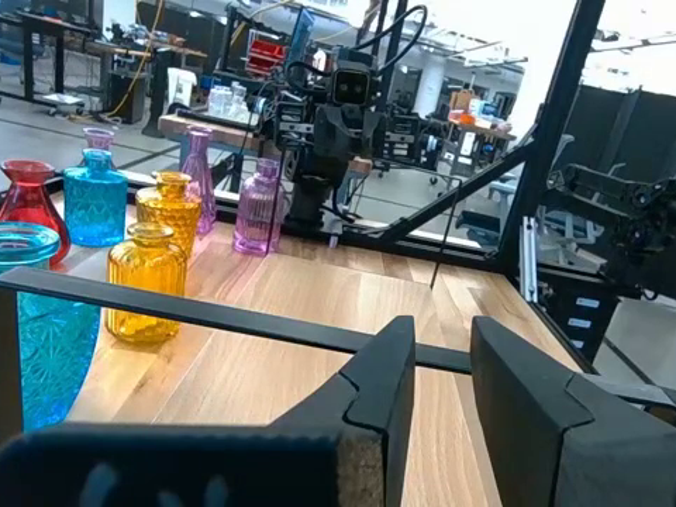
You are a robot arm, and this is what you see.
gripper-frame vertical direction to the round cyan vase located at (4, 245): down
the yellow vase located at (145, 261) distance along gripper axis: 0.254 meters
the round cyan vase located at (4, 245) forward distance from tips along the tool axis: 0.142 meters
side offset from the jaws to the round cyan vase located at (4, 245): left: 0.236 meters
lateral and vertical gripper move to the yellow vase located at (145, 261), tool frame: left: 0.227 meters, then down: 0.076 meters
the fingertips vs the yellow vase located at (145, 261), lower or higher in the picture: lower
